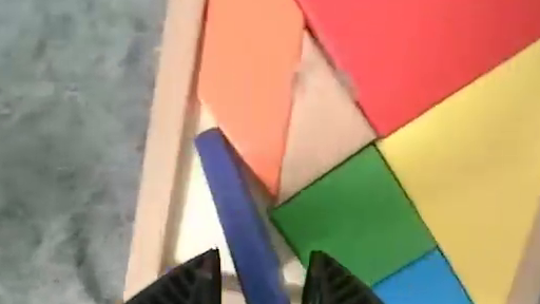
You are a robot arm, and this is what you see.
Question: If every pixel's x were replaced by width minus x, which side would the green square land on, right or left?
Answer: Left

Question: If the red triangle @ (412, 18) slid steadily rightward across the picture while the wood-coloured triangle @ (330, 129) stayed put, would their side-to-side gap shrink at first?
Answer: No

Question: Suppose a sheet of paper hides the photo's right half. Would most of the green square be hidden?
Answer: Yes

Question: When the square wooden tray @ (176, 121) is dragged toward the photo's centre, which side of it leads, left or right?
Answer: Right

